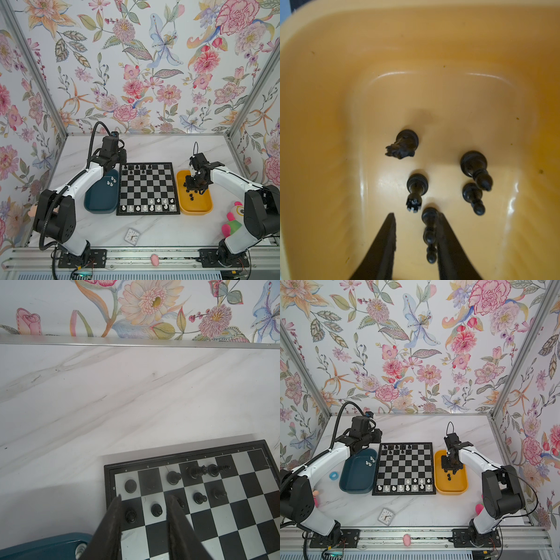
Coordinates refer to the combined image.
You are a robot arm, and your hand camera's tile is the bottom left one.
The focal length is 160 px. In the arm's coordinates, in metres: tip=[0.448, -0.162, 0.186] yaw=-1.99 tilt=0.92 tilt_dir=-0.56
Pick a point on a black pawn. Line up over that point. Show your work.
Black pawn: at (156, 510)
Going straight down, the gripper lands at: (124, 500)
Error right in the picture: about 0.047 m
Error up in the picture: about -0.012 m
Picture right, in the arm's axes = (cos(yaw), sin(yaw)) = (cos(-1.99), sin(-1.99)) = (-0.407, -0.913)
Picture up, in the arm's axes = (-sin(yaw), cos(yaw)) = (0.913, -0.407)
Move = error right * picture right + error up * picture up = 0.047 * (-0.407, -0.913) + (-0.012) * (0.913, -0.407) = (-0.030, -0.038) m
Goal = tip + move = (0.448, -0.162) + (-0.030, -0.038) = (0.418, -0.200) m
Length of the move = sqrt((-0.030)^2 + (-0.038)^2) = 0.048 m
Lined up to begin with (within 0.02 m)? 0.048 >= 0.02, so no
